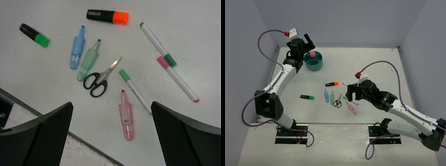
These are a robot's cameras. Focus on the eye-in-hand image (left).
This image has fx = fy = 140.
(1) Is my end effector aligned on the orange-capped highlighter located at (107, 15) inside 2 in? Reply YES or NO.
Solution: YES
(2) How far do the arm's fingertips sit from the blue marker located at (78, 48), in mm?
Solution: about 232 mm
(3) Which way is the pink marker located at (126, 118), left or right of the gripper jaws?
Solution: right
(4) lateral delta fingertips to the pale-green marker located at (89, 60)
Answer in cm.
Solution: 5.7 cm to the left
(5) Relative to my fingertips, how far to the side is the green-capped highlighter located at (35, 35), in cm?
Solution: 21.1 cm to the left
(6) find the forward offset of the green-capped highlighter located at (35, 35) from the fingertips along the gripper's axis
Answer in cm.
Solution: about 25.4 cm
